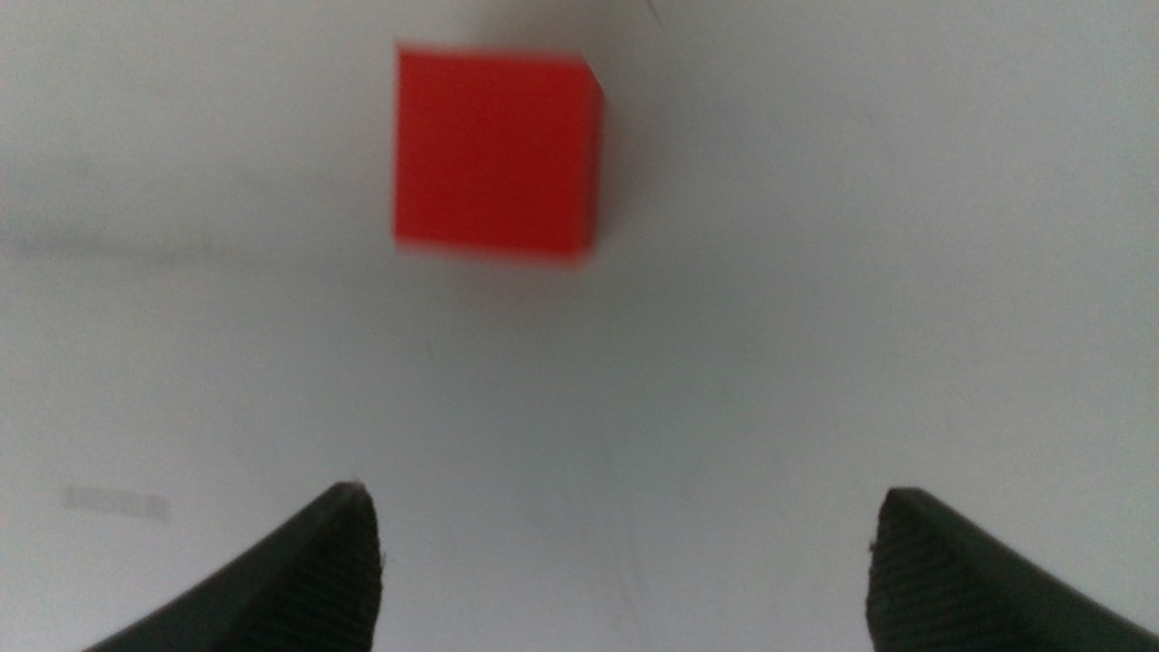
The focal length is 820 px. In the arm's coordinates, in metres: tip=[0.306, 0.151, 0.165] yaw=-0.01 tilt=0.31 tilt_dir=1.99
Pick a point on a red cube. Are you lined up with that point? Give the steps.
Red cube: at (497, 163)
Going straight down, the gripper lands at: (661, 386)
Gap right in the image ≈ -0.038 m
Gap up in the image ≈ 0.064 m
Image right, in the arm's axes = (cos(yaw), sin(yaw)) = (cos(-0.01), sin(-0.01)) = (1.000, -0.010)
Image up, in the arm's axes = (-sin(yaw), cos(yaw)) = (0.010, 1.000)
Move = gap right · image right + gap up · image up = -0.038 · (1.000, -0.010) + 0.064 · (0.010, 1.000) = (-0.037, 0.064) m
Target = tip + move = (0.306, 0.151) + (-0.037, 0.064) = (0.269, 0.215) m
Distance to move = √((-0.037)² + 0.064²) = 0.074 m
Lined up (within 0.02 m)? 0.074 ≥ 0.02, so no
